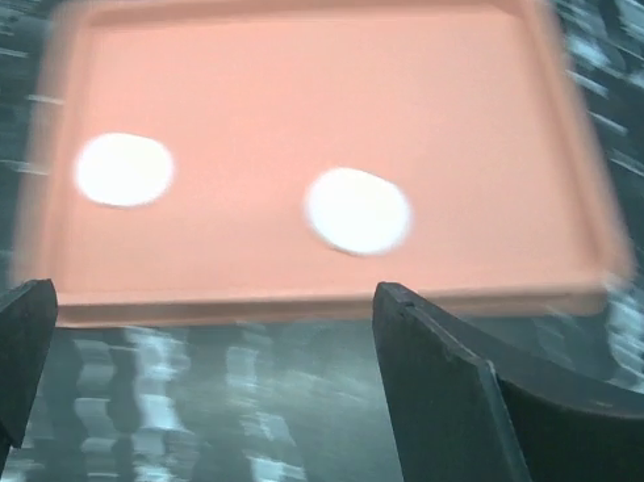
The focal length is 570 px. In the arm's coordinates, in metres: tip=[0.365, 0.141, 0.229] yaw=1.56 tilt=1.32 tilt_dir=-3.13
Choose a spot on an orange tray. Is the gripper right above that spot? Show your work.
Orange tray: pixel (392, 76)
Where the gripper would land: (254, 405)
Gap right in the image ≈ 0.103 m
Gap up in the image ≈ 0.218 m
Image right, in the arm's axes = (cos(yaw), sin(yaw)) = (cos(1.56), sin(1.56)) = (0.011, 1.000)
Image up, in the arm's axes = (-sin(yaw), cos(yaw)) = (-1.000, 0.011)
Move = gap right * image right + gap up * image up = 0.103 * (0.011, 1.000) + 0.218 * (-1.000, 0.011) = (-0.217, 0.105) m
New position = tip + move = (0.365, 0.141) + (-0.217, 0.105) = (0.148, 0.246) m
Length of the move = sqrt((-0.217)^2 + 0.105^2) = 0.241 m
Lined up (within 0.02 m)? 0.241 >= 0.02, so no
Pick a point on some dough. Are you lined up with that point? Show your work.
Dough: pixel (356, 206)
Where the gripper would land: (254, 405)
Gap right in the image ≈ 0.069 m
Gap up in the image ≈ 0.119 m
Image right, in the arm's axes = (cos(yaw), sin(yaw)) = (cos(1.56), sin(1.56)) = (0.011, 1.000)
Image up, in the arm's axes = (-sin(yaw), cos(yaw)) = (-1.000, 0.011)
Move = gap right * image right + gap up * image up = 0.069 * (0.011, 1.000) + 0.119 * (-1.000, 0.011) = (-0.118, 0.070) m
New position = tip + move = (0.365, 0.141) + (-0.118, 0.070) = (0.247, 0.211) m
Length of the move = sqrt((-0.118)^2 + 0.070^2) = 0.137 m
Lined up (within 0.02 m)? 0.137 >= 0.02, so no
